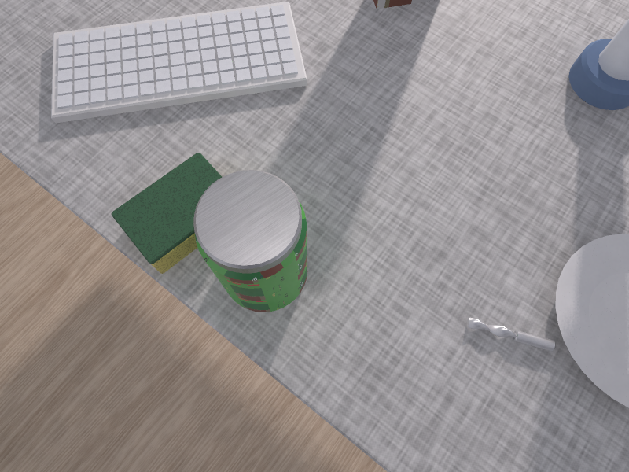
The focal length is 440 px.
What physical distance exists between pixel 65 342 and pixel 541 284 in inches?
48.55

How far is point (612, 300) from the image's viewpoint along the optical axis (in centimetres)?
44.8

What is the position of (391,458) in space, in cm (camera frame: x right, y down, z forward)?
(6.9, 19.9, 39.8)

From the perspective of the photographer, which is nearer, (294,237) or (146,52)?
(294,237)

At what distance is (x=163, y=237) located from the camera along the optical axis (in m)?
0.431

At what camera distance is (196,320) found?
1.259 metres

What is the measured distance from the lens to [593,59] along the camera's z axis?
0.521m

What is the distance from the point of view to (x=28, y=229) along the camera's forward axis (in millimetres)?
1356

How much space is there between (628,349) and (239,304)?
381mm

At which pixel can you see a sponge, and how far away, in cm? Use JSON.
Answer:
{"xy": [167, 213], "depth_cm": 44.0}

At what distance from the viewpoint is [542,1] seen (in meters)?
0.601

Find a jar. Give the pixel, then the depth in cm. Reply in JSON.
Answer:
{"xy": [254, 238], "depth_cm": 32.2}

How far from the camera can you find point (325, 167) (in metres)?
0.506

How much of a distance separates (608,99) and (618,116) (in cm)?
3.2

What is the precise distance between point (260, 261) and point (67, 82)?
1.265ft

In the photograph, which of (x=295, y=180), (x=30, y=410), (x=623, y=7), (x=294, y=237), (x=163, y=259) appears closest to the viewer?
(x=294, y=237)

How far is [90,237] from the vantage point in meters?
1.348

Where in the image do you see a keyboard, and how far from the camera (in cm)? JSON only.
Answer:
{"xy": [174, 61], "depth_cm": 53.7}

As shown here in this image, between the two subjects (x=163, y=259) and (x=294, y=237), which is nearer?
(x=294, y=237)

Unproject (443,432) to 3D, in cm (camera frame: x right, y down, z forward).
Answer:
(11.8, 17.9, 40.6)
